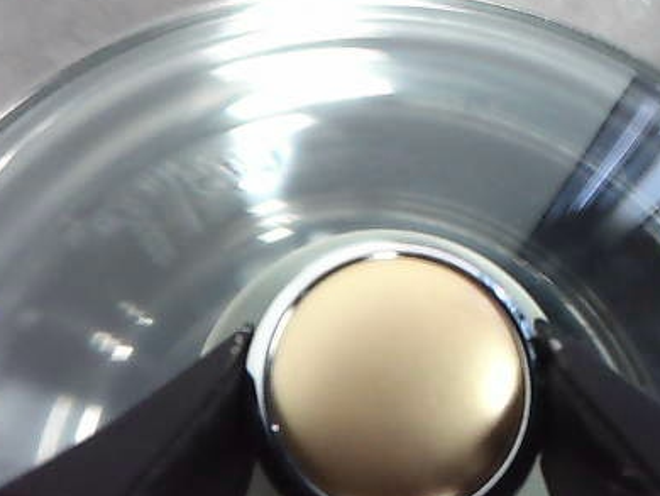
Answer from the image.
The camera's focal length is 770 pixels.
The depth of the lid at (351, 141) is 20 cm.
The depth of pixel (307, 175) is 20 cm.
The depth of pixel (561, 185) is 19 cm.
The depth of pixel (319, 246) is 14 cm.
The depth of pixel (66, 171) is 19 cm.
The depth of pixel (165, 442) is 9 cm.
